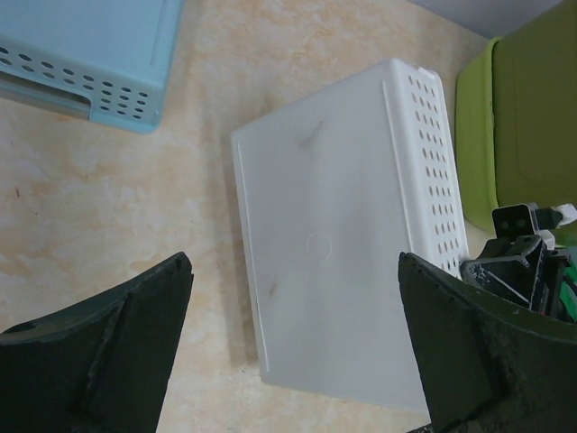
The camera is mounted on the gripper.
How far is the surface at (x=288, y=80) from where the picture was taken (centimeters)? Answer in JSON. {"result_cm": 47}
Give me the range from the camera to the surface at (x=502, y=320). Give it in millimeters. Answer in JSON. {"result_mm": 77}
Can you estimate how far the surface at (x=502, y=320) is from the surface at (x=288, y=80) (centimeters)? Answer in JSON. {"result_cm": 45}
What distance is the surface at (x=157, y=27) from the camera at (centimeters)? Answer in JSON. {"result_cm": 31}
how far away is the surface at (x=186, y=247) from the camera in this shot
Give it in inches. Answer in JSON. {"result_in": 15}
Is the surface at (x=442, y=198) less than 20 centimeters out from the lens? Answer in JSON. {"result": false}
